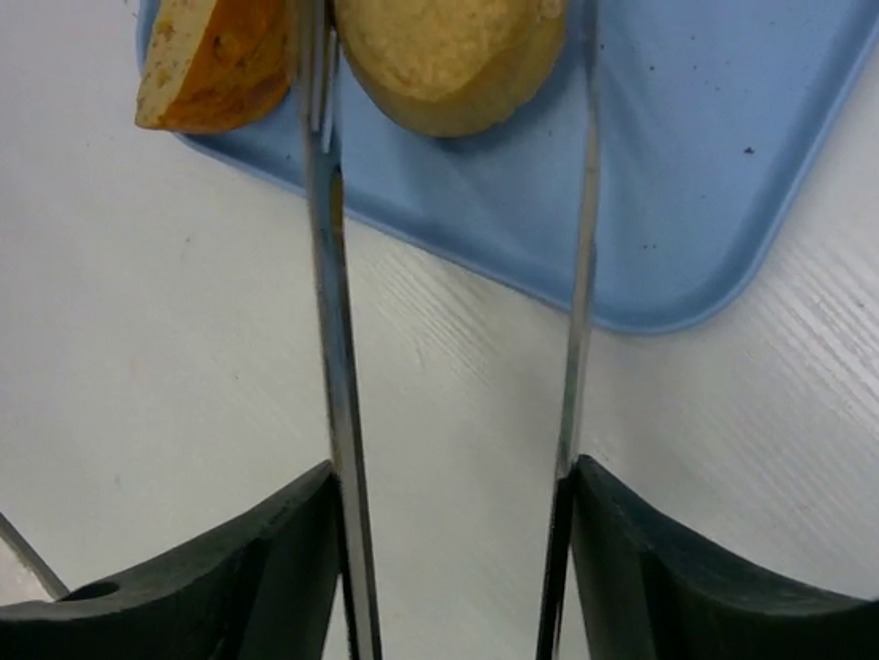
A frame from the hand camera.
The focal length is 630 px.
The along-axis distance from the fingertips to the bread at pixel (447, 67) works out to 8 cm.
